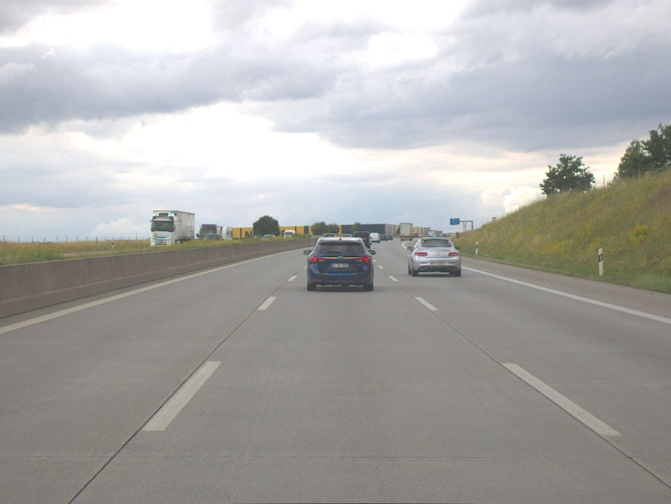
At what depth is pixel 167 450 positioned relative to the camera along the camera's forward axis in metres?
10.0

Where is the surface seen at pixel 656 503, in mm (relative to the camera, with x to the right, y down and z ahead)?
(1805, 1404, 8064)

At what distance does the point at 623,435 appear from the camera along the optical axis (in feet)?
35.5

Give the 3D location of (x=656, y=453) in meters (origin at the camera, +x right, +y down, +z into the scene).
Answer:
(2.22, 1.38, 9.93)

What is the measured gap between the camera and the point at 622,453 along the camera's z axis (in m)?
9.93

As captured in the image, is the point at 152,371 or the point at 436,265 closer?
the point at 152,371

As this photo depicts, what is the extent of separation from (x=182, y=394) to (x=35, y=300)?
1451 centimetres

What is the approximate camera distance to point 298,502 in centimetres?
812

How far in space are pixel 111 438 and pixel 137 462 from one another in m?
1.10

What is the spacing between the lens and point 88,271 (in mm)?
33478

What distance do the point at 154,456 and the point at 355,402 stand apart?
3292 millimetres

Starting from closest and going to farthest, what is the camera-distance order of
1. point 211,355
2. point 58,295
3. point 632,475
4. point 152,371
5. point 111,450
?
1. point 632,475
2. point 111,450
3. point 152,371
4. point 211,355
5. point 58,295

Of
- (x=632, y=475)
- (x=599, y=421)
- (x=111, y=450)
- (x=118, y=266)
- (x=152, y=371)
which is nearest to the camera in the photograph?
(x=632, y=475)

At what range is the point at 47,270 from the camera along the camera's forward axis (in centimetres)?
2901

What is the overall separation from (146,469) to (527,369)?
751 cm

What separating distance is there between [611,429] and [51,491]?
472 cm

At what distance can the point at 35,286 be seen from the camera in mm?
27680

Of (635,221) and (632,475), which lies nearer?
(632,475)

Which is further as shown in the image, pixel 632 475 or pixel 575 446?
pixel 575 446

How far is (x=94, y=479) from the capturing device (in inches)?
346

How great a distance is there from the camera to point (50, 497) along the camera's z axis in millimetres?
8289

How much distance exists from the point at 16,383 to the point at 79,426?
11.2 ft

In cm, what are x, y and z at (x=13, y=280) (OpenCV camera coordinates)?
(-580, 51, 2590)
